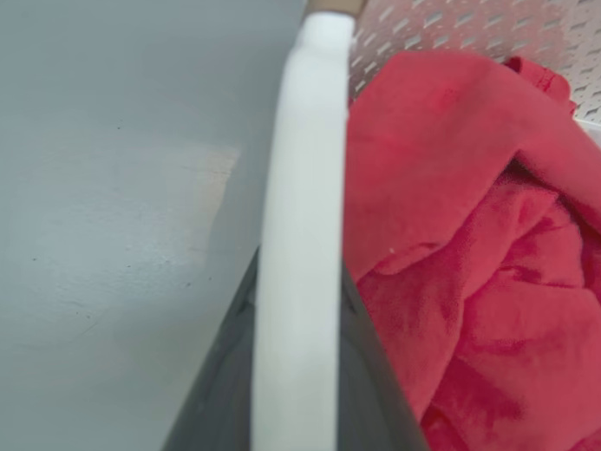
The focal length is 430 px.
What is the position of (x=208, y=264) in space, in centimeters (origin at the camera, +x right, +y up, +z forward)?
(-4.6, -2.0, 21.1)

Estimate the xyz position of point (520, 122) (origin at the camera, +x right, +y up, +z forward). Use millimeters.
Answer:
(50, 23, 96)

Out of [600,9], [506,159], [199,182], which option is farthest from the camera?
[199,182]

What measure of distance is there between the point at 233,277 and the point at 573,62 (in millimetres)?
192

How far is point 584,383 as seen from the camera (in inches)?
4.10

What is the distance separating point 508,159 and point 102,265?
0.179 m

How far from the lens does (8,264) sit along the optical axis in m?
0.189

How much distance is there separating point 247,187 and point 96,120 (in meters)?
0.080

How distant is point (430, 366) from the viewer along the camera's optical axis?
0.327ft

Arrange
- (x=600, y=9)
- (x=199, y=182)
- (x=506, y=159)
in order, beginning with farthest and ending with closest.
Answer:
(x=199, y=182)
(x=600, y=9)
(x=506, y=159)

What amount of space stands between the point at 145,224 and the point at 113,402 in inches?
3.45

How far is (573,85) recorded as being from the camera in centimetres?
21.7

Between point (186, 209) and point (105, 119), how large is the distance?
5.8 centimetres

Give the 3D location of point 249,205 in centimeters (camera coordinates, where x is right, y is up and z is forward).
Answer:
(-2.6, 1.0, 21.5)

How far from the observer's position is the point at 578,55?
192 mm

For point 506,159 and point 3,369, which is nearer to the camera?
point 506,159

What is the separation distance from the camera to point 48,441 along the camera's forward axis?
189mm

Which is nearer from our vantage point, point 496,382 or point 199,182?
point 496,382

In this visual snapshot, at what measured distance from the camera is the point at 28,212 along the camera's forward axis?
193 millimetres

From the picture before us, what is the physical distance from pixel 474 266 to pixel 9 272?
19.7 cm

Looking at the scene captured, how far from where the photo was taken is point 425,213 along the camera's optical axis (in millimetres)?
95

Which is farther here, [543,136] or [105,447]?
[105,447]

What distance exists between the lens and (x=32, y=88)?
0.196 metres
